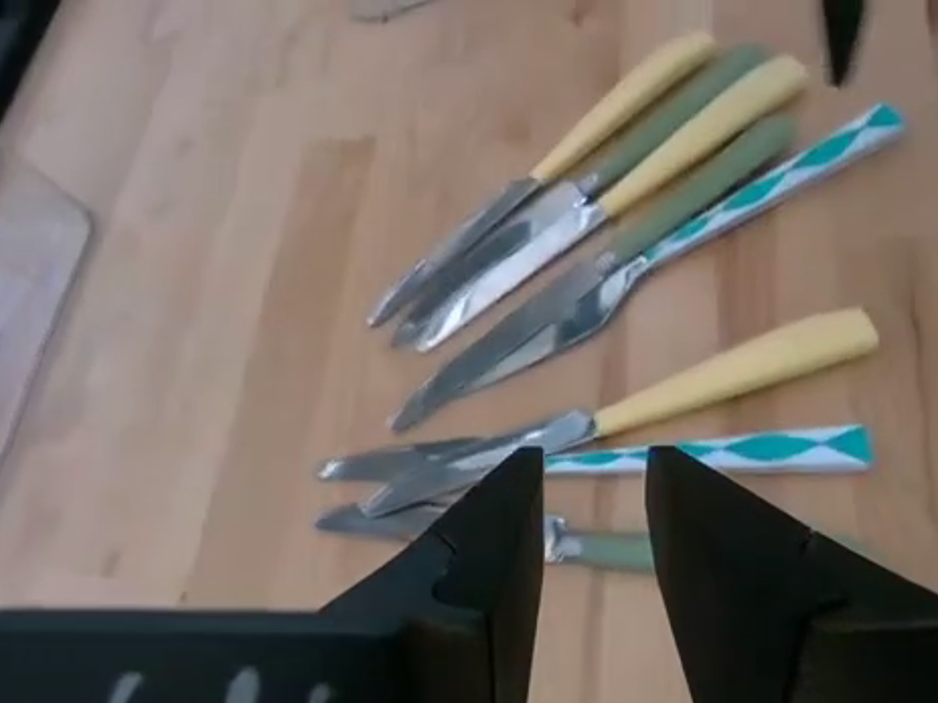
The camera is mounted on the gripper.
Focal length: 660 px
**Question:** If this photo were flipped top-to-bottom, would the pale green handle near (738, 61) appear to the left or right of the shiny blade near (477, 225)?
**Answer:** right

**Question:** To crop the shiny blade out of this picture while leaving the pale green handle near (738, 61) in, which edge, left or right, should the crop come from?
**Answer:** left

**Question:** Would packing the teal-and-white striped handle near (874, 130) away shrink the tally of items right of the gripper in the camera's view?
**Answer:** yes

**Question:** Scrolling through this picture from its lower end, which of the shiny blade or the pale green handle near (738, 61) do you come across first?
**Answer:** the shiny blade

